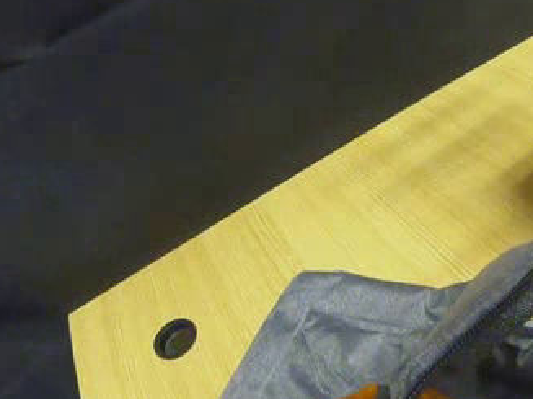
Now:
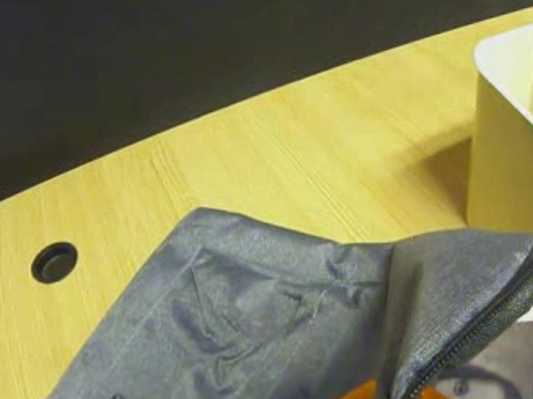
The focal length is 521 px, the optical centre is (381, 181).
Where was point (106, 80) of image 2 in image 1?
[191, 157]
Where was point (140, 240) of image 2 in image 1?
[253, 308]
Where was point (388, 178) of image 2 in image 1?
[486, 213]
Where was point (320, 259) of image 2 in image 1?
[420, 306]
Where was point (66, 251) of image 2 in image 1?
[184, 327]
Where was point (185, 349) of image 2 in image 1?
out of view
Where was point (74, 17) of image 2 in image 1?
[143, 105]
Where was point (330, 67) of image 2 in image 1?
[408, 105]
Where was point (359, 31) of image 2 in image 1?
[427, 65]
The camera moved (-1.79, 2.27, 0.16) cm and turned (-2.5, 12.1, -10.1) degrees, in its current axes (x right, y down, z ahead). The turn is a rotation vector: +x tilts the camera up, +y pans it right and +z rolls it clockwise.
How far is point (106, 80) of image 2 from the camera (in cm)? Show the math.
Same point in image 1: (191, 157)
Lens distortion: too large to triangulate
Estimated depth ≈ 48.2 cm
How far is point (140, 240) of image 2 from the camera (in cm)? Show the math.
Same point in image 1: (253, 308)
Lens distortion: too large to triangulate
Estimated depth ≈ 47.9 cm
